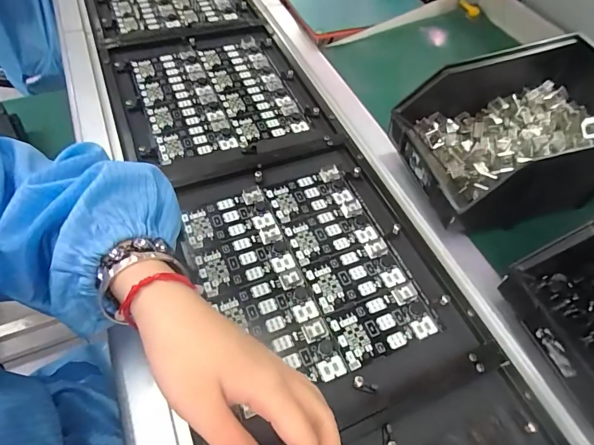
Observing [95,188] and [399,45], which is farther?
[399,45]

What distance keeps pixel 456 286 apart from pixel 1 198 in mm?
405

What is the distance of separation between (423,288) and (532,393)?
0.12 m

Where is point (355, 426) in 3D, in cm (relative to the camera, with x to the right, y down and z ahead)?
(4.7, 16.4, 30.7)

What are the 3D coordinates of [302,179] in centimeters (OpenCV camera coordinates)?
(0.7, -5.2, 46.6)

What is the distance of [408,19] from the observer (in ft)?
2.25

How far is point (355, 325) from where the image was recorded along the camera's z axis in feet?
1.20

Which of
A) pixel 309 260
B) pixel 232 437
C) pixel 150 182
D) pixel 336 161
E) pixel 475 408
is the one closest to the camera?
pixel 232 437

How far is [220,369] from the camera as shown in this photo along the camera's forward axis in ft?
0.64

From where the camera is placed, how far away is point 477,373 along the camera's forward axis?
0.34 metres

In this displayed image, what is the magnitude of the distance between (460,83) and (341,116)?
0.518 feet

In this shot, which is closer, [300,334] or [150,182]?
[150,182]

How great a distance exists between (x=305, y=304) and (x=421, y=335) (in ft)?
0.38

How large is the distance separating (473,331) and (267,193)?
10.25 inches

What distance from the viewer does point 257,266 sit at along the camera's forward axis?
1.291 ft

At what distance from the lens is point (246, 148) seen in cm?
48.7

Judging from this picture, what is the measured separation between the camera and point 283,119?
0.53 metres

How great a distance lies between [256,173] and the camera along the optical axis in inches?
17.77

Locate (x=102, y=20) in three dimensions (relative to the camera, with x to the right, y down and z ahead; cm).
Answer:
(-31.4, -32.8, 61.9)

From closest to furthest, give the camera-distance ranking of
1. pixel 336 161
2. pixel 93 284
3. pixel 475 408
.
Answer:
1. pixel 93 284
2. pixel 475 408
3. pixel 336 161

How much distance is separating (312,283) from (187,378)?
20.6 centimetres

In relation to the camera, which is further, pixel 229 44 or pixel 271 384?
pixel 229 44

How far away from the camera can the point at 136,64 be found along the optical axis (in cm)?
57.3
